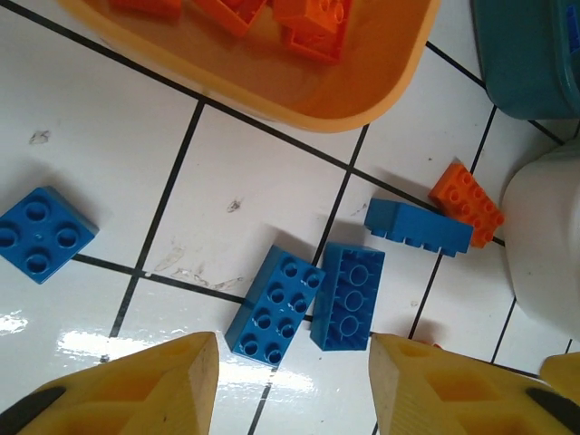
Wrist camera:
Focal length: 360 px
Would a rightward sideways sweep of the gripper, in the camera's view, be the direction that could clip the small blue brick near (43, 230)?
No.

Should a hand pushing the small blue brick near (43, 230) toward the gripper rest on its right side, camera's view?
No.

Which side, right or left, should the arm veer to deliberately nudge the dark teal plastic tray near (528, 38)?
Right.

